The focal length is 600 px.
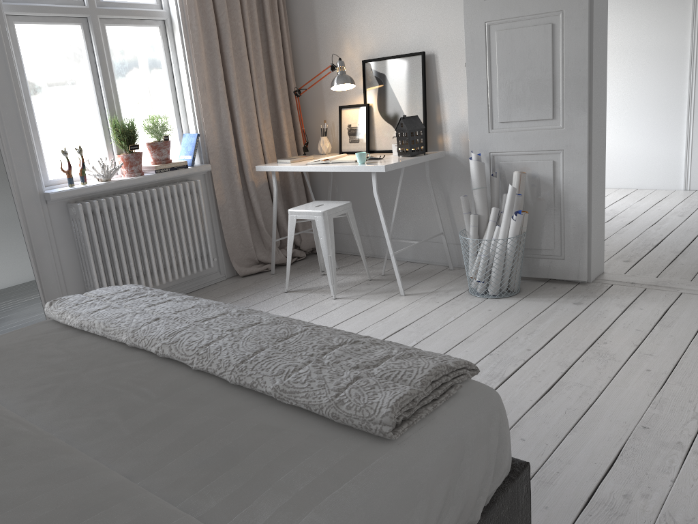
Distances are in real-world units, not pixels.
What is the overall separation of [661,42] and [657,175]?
1227mm

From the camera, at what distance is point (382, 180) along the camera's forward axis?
427 cm

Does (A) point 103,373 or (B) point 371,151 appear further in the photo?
(B) point 371,151

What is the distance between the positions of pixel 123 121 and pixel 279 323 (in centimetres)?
264

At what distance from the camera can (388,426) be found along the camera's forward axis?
1123mm

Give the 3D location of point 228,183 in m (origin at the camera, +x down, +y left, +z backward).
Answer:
(-0.53, 0.83, -4.16)

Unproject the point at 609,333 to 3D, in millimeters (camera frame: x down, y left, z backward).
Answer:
(342, -1204, -2791)

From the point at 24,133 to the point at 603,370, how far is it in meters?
3.06

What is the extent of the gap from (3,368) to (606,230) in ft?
13.7

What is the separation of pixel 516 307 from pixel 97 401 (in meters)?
2.36

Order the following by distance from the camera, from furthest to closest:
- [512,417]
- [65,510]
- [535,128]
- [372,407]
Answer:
[535,128] > [512,417] > [372,407] > [65,510]

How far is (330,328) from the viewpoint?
5.27 ft

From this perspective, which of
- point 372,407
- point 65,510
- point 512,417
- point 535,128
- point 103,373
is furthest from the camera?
point 535,128

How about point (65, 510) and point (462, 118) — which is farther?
point (462, 118)

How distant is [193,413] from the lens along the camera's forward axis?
128cm

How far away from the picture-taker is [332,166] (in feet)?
11.9

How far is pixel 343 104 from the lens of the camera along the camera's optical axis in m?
4.32

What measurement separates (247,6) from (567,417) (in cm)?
333

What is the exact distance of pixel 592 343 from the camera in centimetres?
271

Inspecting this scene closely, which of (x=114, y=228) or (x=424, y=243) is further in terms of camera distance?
(x=424, y=243)

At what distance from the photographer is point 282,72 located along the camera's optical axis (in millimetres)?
4390

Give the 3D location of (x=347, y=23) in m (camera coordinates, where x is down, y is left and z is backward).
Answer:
(-1.61, 0.01, -4.11)

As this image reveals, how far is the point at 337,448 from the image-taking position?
1.13 metres
